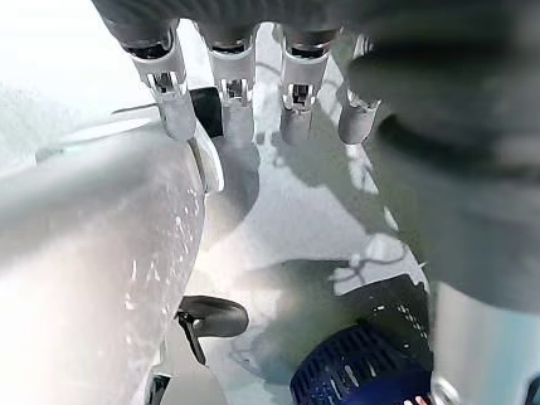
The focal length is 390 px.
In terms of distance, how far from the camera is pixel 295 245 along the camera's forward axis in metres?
0.748

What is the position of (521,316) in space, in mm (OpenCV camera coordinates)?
(54, 25, 84)

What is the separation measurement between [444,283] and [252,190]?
612 mm

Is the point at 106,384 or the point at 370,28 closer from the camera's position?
the point at 370,28

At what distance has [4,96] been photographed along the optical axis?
0.604 m

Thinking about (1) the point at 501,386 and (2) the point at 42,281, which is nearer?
(2) the point at 42,281

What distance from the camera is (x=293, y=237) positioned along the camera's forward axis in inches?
29.18

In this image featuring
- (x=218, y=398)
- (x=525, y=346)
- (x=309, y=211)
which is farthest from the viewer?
(x=309, y=211)

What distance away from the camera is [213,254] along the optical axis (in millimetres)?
720

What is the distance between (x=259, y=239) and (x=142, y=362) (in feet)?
1.886

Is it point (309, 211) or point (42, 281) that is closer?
point (42, 281)

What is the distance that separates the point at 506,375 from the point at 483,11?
0.095 m

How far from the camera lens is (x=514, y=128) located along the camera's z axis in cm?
6.3

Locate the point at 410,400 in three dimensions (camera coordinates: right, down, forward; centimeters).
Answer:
(18.8, 26.6, 50.9)

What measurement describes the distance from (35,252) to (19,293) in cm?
1.0

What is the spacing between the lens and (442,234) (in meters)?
0.075

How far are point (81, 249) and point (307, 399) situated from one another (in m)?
0.651

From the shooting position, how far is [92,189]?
106 mm

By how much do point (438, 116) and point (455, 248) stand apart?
2.5 cm

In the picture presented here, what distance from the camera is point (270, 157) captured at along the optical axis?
2.240 ft

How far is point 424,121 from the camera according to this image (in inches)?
2.75

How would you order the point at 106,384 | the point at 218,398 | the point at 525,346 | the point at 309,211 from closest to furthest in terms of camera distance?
the point at 525,346 < the point at 106,384 < the point at 218,398 < the point at 309,211

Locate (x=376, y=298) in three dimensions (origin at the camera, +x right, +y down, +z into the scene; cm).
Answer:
(22.8, 20.7, 82.7)
